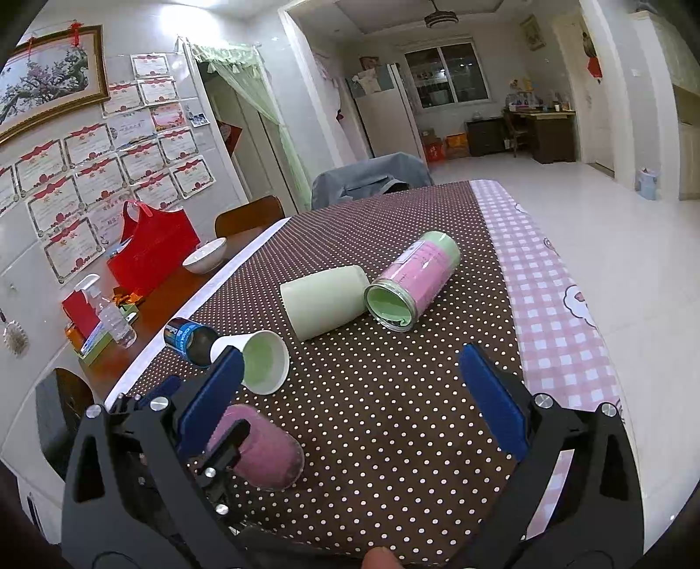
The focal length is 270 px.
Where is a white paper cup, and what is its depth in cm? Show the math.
Position in the image: (322, 301)
Opposite edges: (319, 272), (337, 327)
Size in the image = sqrt((337 - 319)^2 + (327 - 272)^2) = 58 px
Real size ≈ 7.1 cm
Depth = focal length * real size / size in the image = 270 * 7.1 / 58 = 33.1 cm
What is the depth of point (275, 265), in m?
0.597
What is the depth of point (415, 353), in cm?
27.0
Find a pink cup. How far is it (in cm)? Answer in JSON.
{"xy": [271, 463], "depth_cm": 16.3}
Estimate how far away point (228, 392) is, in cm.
9.1
